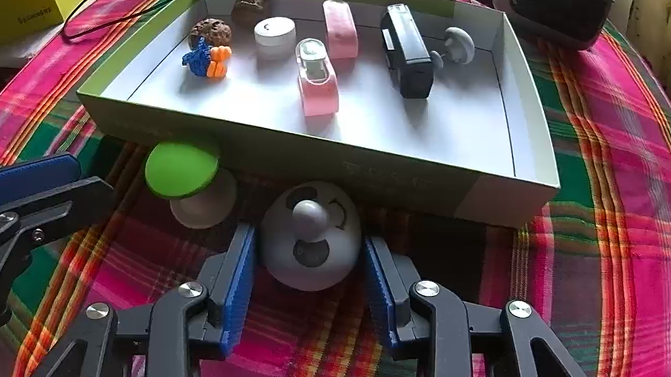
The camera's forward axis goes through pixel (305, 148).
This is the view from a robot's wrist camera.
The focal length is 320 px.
<question>Determine the 3D coordinates of the white round toy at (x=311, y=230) in the camera frame, defined as x right, y up, z backward, and express them in millimeters.</question>
<answer>(2, -28, -108)</answer>
<question>Measured from the camera, what are the coordinates of the green disc along x right, y up, z backward? Please use millimeters.</question>
<answer>(-50, -7, -120)</answer>
<question>Write the position of the pink clip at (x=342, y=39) relative to the camera as x, y, z, in millimeters, using the axes x right, y up, z backward.</question>
<answer>(23, 67, -184)</answer>
